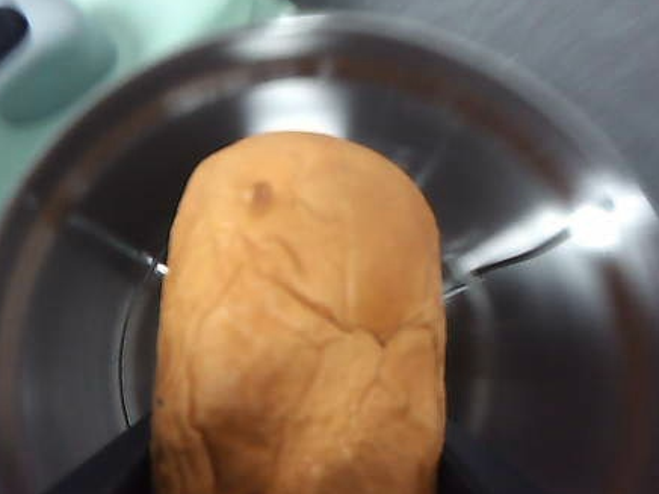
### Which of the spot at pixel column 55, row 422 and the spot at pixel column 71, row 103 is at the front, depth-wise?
the spot at pixel column 55, row 422

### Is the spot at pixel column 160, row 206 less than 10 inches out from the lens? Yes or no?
yes

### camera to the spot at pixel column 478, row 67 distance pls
6.1 inches

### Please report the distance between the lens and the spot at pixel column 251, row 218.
3.7 inches

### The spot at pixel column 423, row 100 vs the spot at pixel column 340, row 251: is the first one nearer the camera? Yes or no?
no

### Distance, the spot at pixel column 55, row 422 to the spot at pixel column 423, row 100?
4.4 inches

